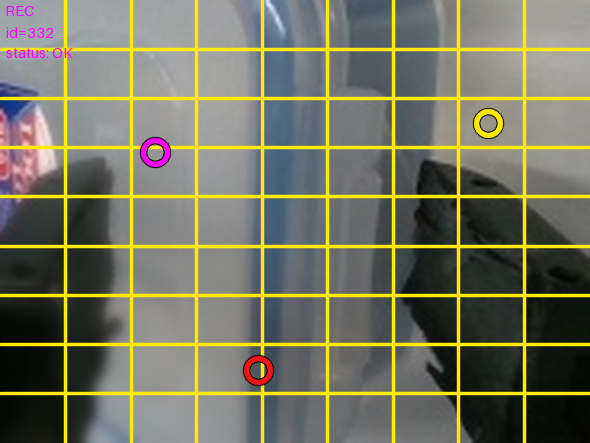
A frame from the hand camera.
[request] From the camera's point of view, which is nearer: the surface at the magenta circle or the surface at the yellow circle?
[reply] The surface at the magenta circle.
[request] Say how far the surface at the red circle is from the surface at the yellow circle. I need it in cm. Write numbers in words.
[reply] Eight centimetres.
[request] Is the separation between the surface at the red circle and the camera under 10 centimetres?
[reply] Yes.
